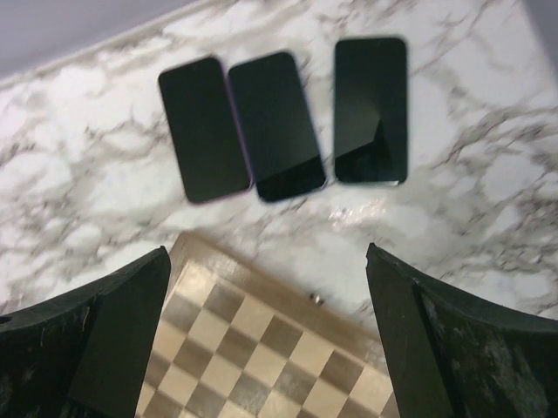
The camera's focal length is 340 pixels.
Prompt: To retreat from the dark phone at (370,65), should a gripper at the image's centre head right or left in the picture?
Response: left

Prompt: Suppose someone pokes the dark phone so it slides right in the picture; does it go toward the centre or away from the centre of the frame?
Response: away from the centre

